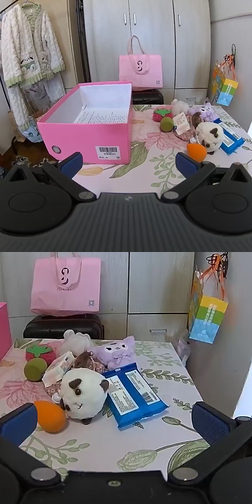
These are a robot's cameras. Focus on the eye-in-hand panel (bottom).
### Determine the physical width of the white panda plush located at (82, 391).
~6.7 centimetres

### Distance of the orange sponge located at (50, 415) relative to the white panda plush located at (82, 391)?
~5.7 centimetres

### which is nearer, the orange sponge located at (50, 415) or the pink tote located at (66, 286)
the orange sponge

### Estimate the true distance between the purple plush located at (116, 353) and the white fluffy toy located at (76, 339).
~9.8 centimetres

